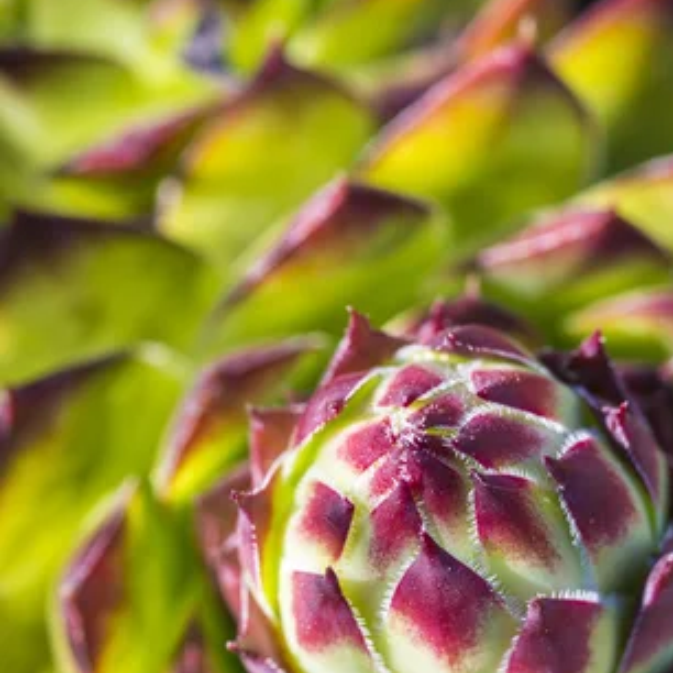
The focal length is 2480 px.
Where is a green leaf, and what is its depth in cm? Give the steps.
Position in the image: (337, 267)
Edges: (207, 328), (443, 216)
Apparent size = √((443 − 207)² + (328 − 216)²) = 261 px
Actual size ≈ 1.7 cm
Distance from the camera = focal length × actual size / apparent size = 2480 × 1.7 / 261 = 16.2 cm
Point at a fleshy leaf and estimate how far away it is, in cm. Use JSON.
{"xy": [124, 612], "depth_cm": 15.7}
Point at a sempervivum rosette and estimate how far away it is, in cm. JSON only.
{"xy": [469, 579], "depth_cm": 14.1}
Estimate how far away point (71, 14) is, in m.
0.180
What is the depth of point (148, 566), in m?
0.159
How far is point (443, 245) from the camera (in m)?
0.165
